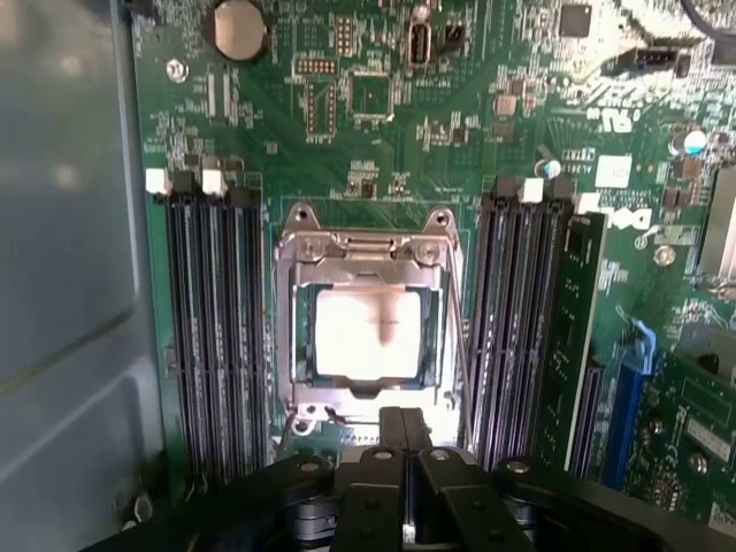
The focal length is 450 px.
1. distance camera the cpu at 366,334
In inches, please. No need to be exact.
7 in
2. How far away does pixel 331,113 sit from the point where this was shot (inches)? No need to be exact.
7 in
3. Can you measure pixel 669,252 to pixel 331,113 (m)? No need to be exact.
0.15 m
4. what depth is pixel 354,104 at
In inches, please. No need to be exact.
7 in
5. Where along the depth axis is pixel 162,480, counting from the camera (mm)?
207 mm
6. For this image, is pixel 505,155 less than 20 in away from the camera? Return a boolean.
true
